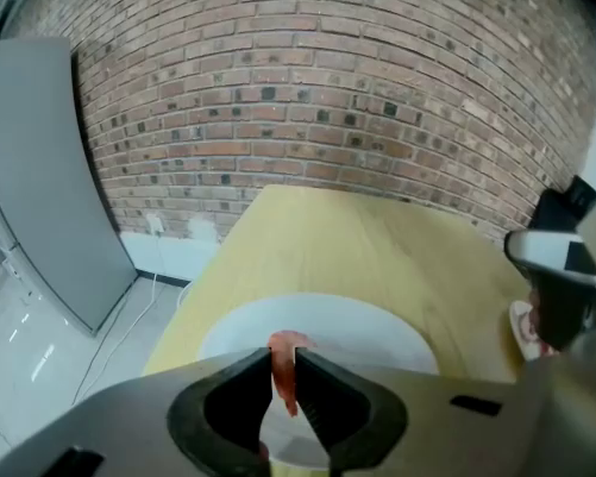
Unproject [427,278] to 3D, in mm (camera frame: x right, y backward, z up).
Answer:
(177, -213, -50)

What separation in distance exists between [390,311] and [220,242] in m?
0.81

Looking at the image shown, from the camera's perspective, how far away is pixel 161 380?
4.9 centimetres

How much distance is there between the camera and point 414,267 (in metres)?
0.23

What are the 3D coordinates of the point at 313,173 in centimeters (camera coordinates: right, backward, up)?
(5.6, -62.4, 23.1)

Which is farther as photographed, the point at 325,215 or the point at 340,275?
the point at 325,215

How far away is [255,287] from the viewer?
17.7cm

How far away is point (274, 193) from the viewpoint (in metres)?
0.41

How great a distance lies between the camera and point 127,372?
0.50 meters

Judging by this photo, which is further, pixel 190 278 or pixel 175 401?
pixel 190 278

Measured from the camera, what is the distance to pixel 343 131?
53.9 cm

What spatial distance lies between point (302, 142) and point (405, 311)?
571 millimetres

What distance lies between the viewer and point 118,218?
77.0cm

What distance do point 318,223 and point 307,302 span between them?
18.0cm

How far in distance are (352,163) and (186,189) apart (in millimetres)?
667

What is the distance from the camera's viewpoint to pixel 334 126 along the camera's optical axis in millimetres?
534

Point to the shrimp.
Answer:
(286, 345)

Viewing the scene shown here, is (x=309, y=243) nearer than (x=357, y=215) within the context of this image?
Yes
